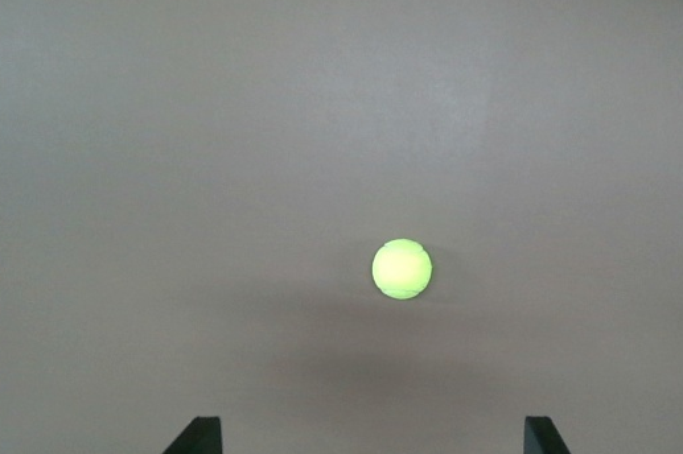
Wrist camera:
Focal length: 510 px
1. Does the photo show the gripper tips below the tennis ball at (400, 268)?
Yes.
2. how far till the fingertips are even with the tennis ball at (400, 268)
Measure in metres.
0.385 metres ahead.
